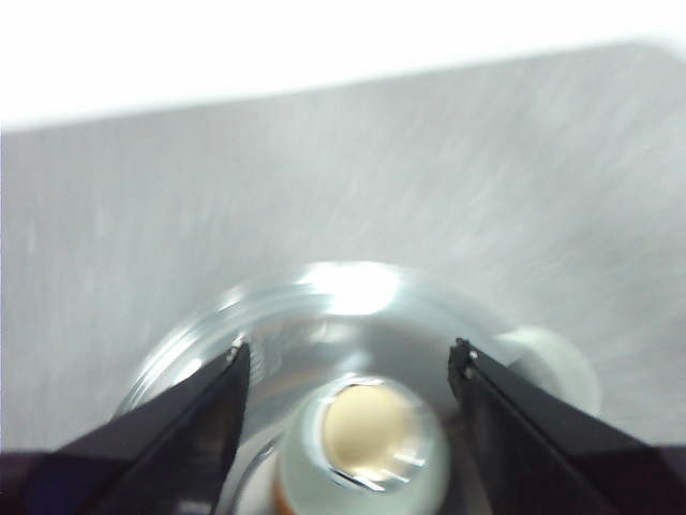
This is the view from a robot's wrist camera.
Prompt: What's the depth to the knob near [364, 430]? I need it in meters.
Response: 0.182 meters

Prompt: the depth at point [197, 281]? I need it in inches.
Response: 17.5 inches

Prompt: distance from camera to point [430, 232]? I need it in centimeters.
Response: 49.9 centimeters

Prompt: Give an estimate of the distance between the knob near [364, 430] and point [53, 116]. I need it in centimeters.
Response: 57.0 centimeters

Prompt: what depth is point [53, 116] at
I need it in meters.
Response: 0.568 meters

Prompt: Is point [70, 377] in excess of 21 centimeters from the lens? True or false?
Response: True

